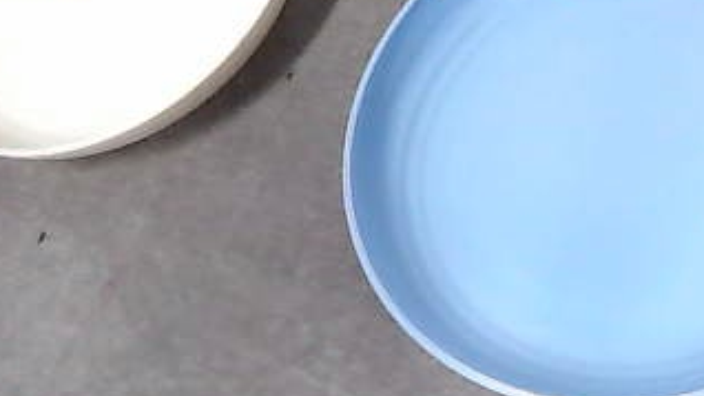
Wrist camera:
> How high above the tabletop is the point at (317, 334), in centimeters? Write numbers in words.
Zero centimetres
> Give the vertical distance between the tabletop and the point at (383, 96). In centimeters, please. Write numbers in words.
Two centimetres
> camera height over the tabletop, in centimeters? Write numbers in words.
Thirty-one centimetres
